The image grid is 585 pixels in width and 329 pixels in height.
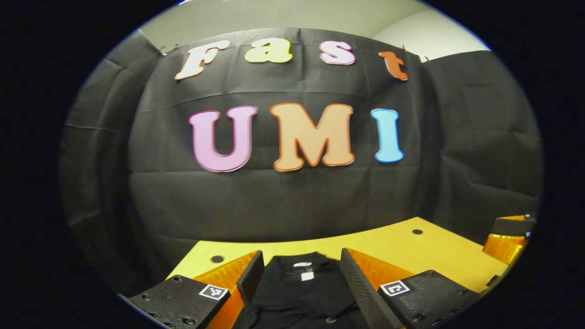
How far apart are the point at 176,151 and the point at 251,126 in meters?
0.371

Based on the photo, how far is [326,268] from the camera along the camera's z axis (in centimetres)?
36.4

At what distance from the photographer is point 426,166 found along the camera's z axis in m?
0.661

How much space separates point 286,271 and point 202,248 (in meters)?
0.374

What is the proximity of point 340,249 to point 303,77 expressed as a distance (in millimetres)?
797

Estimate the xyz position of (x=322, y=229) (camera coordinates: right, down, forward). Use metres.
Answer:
(0.128, 0.315, 0.643)

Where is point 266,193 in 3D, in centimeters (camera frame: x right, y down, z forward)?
(-10.0, 12.5, 60.9)

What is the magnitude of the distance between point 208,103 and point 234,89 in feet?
0.441

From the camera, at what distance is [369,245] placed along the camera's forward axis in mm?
486

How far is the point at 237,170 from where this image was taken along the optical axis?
59.6 centimetres

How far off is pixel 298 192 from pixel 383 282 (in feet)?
1.834

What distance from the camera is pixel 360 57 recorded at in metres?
0.613

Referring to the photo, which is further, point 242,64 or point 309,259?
point 242,64

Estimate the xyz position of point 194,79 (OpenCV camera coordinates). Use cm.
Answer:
(-49.6, -49.4, 60.3)

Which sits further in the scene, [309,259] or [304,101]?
[304,101]

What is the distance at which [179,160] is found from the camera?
1.919 ft

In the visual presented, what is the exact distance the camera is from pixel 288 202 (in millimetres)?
619

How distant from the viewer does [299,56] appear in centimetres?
61.4

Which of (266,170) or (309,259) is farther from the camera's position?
(266,170)

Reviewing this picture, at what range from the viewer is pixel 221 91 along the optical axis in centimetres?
60.6

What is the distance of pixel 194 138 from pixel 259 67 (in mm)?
458
